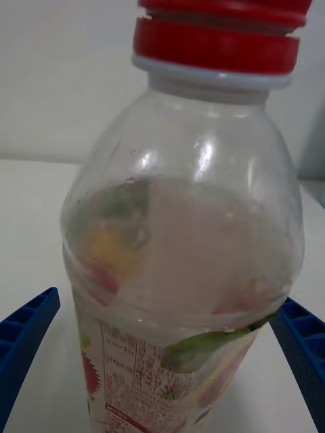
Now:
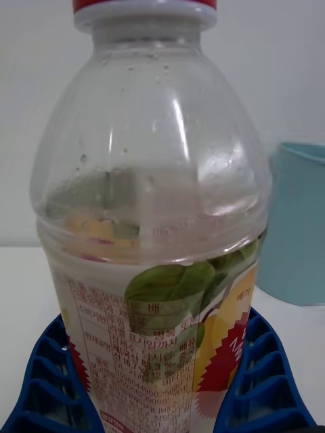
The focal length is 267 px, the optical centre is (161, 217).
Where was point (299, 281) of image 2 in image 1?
out of view
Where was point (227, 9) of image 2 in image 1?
out of view
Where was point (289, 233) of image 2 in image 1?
out of view
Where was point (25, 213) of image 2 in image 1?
[69, 120]
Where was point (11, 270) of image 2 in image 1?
[56, 183]
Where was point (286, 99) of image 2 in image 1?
out of view
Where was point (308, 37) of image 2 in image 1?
out of view
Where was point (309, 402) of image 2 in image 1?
out of view
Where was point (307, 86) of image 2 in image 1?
out of view
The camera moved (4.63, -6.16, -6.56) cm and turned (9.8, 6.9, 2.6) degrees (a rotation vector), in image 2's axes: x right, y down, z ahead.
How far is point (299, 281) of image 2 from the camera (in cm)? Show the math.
Match in image 1: out of view, so can't triangulate
Depth by eye ≈ 40.4 cm
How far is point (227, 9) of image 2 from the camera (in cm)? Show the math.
Match in image 1: out of view, so can't triangulate
Depth by eye ≈ 35.8 cm
